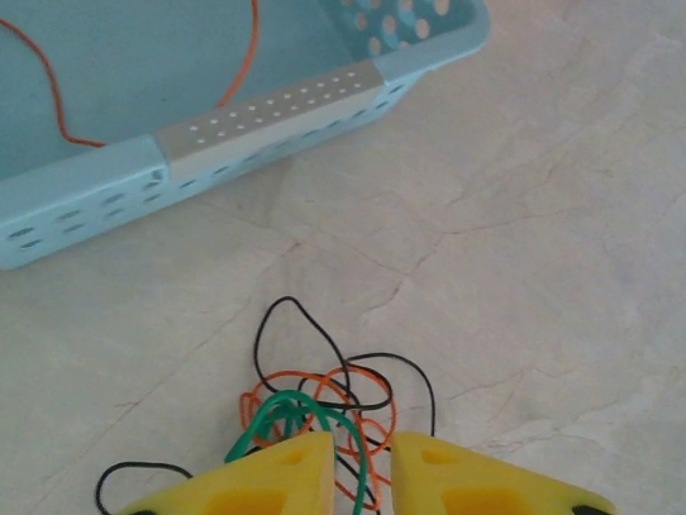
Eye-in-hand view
I'd like to know the distance between point (1, 147) and point (201, 282).
(a) 51 mm
(b) 92 mm
b
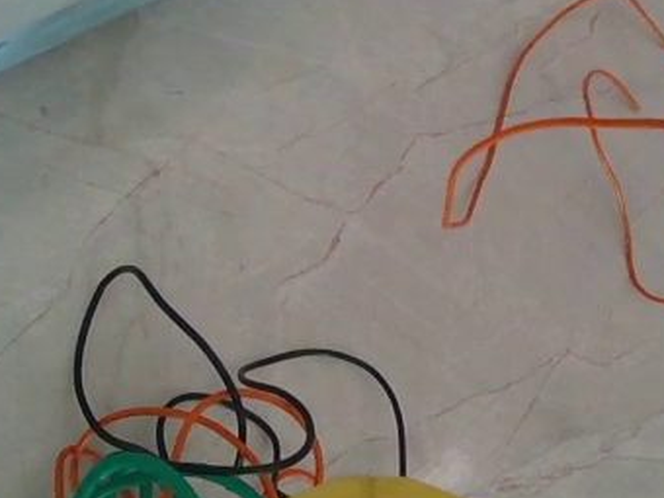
I'd like to know the distance between point (512, 63) and point (297, 137).
(a) 184 mm
(b) 87 mm
b
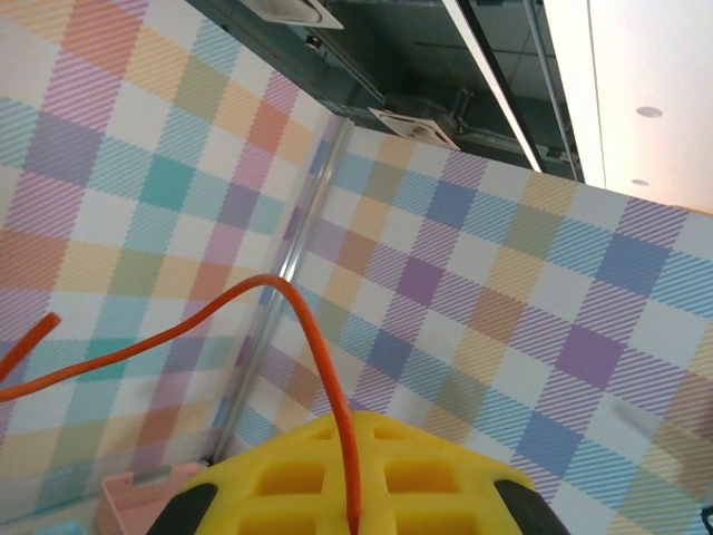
I'd like to know the distance between point (599, 70) and point (536, 162).
(a) 3256 mm
(b) 1729 mm
b
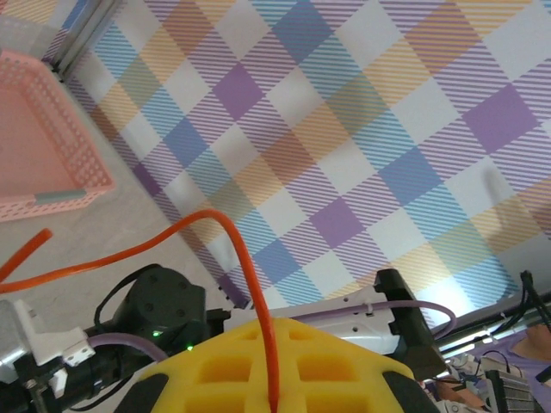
I'd like to know the distance between point (358, 268) and point (281, 352).
(a) 186 mm
(b) 711 mm
(c) 95 mm
(d) 363 mm
b
